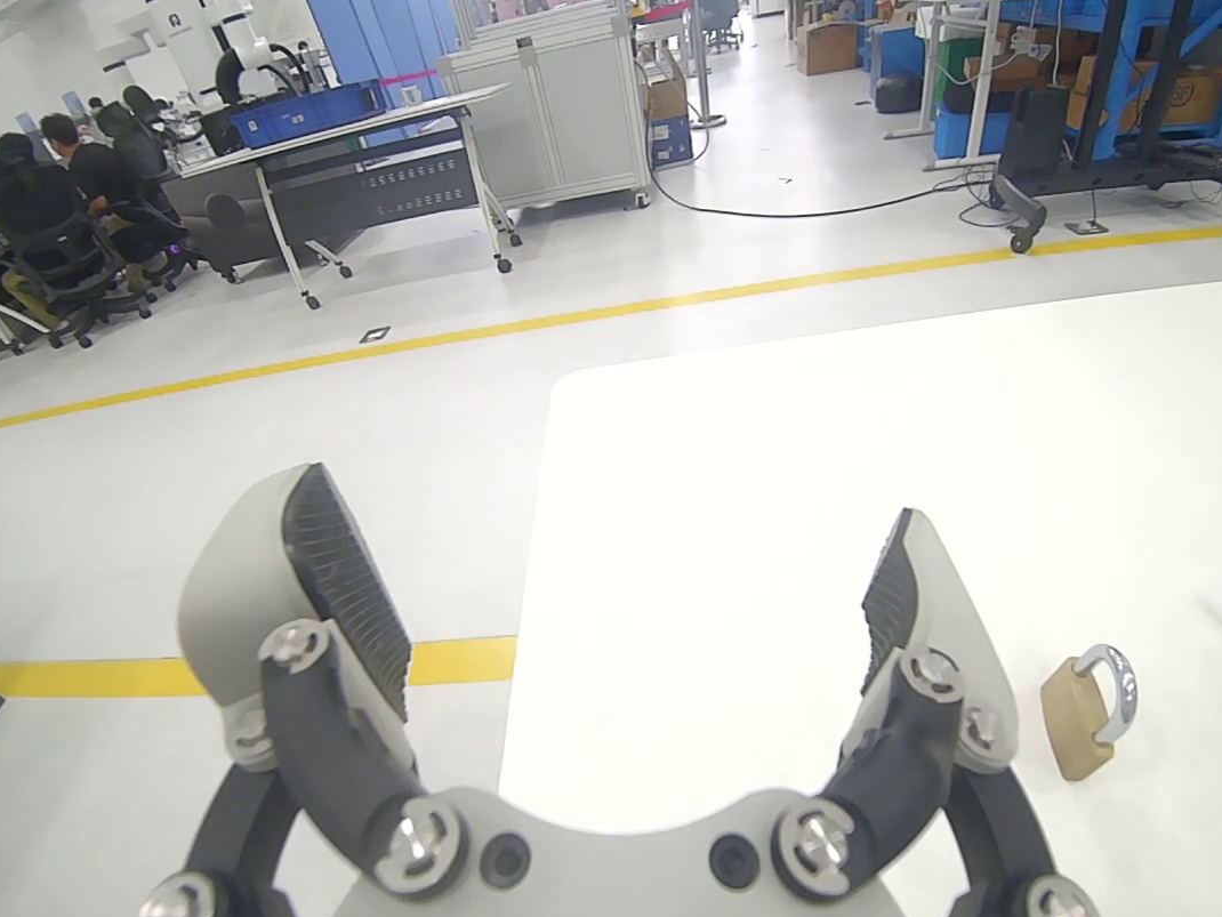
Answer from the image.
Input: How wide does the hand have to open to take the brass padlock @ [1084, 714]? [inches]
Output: 1.6
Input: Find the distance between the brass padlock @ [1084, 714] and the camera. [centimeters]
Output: 23.6
